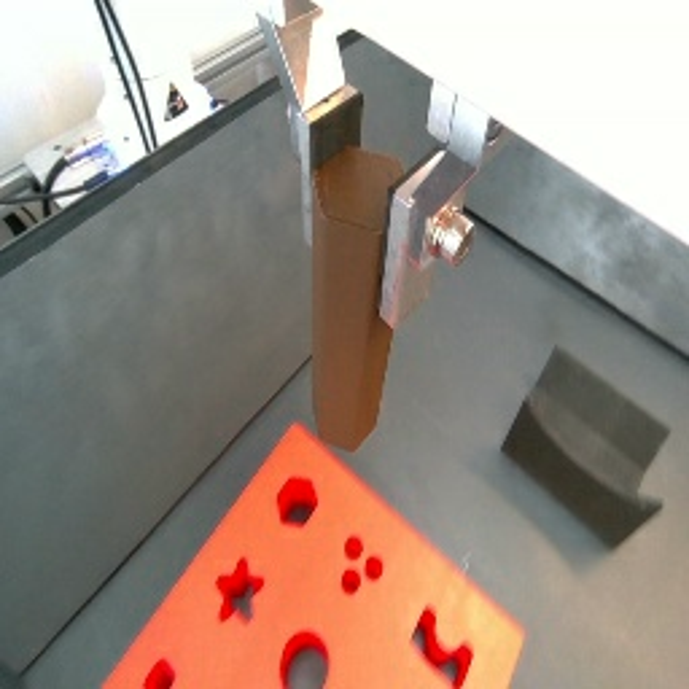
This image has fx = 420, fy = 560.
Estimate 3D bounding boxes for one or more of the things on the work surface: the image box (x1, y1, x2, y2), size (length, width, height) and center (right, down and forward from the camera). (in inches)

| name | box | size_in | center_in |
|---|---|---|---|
| dark gray curved block | [503, 347, 670, 546] | [4.7, 4.4, 2.6] | [9.5, 2.6, 16.4] |

